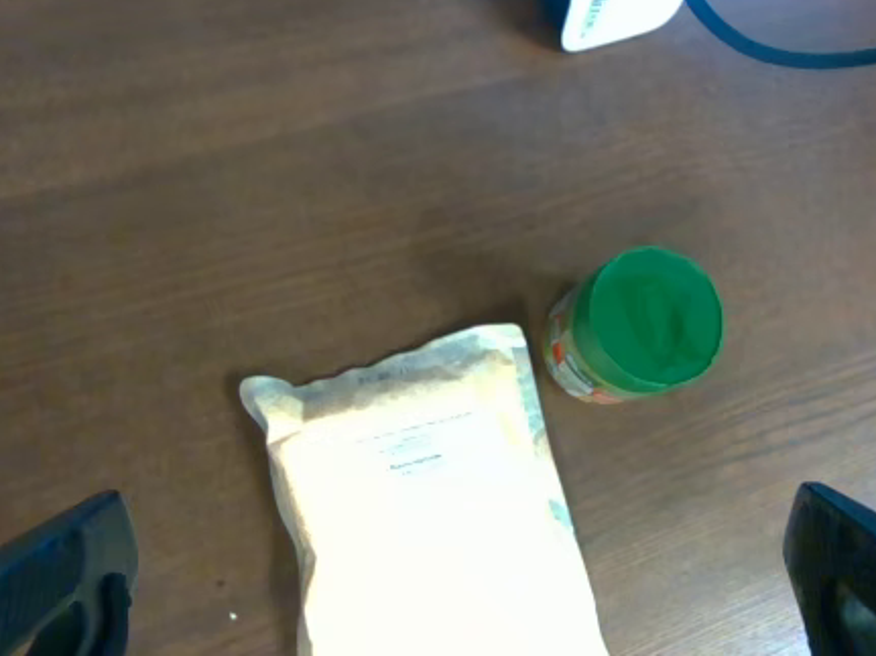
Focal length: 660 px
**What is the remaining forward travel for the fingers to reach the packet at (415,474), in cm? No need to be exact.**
18 centimeters.

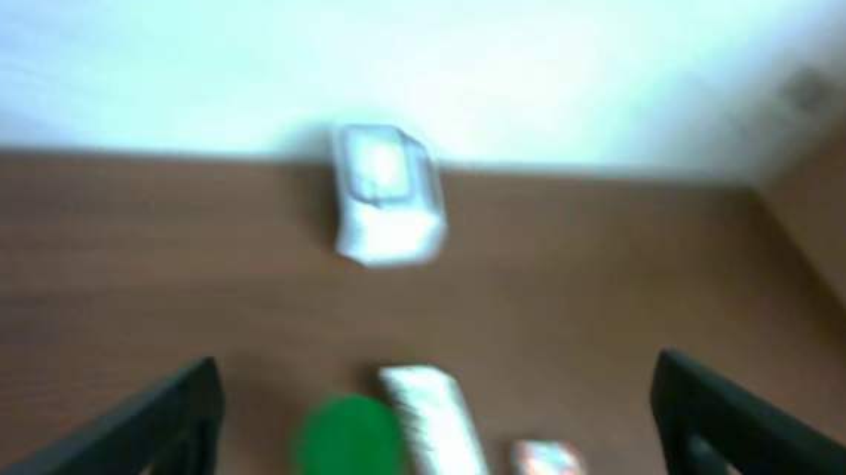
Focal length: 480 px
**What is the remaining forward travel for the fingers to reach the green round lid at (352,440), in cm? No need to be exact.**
15 centimeters.

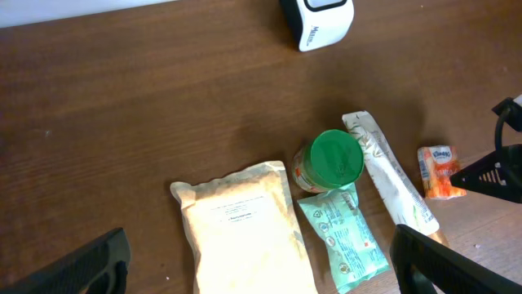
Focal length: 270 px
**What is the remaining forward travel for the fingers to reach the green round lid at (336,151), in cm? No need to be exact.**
20 centimeters.

